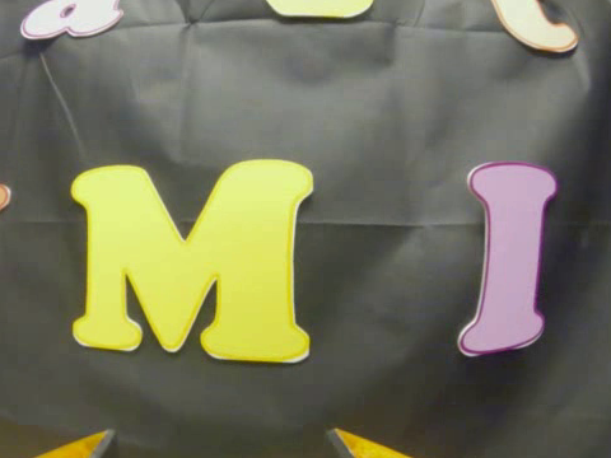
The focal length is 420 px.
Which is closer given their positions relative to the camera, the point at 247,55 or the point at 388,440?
the point at 388,440

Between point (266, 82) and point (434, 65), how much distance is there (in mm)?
280

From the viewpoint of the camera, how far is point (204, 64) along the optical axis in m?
0.59

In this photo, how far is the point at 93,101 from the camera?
22.19 inches

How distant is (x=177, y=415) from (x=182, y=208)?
0.34 m

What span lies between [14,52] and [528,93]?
948mm

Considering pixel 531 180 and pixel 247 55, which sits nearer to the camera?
pixel 531 180

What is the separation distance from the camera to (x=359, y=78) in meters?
0.60

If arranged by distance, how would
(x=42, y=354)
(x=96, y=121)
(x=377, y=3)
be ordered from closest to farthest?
(x=42, y=354) → (x=96, y=121) → (x=377, y=3)

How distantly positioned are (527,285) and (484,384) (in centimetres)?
17.7

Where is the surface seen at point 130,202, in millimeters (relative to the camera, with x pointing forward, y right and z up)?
(540, -246, 46)

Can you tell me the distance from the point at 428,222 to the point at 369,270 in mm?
113

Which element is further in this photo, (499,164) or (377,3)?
(377,3)

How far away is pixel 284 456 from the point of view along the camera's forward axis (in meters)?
0.52

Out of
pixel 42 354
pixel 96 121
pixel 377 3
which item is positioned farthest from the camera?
pixel 377 3

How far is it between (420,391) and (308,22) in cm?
68.3

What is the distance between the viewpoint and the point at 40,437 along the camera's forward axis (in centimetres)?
47.9

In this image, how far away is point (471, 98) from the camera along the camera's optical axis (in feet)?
1.94

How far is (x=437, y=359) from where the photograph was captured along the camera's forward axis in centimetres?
52.6

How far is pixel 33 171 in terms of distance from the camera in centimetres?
54.2

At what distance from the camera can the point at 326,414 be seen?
0.52 meters

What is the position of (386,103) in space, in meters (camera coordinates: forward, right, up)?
(0.590, 0.129, 0.216)

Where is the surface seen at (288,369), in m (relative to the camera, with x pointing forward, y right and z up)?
(0.519, -0.018, -0.213)
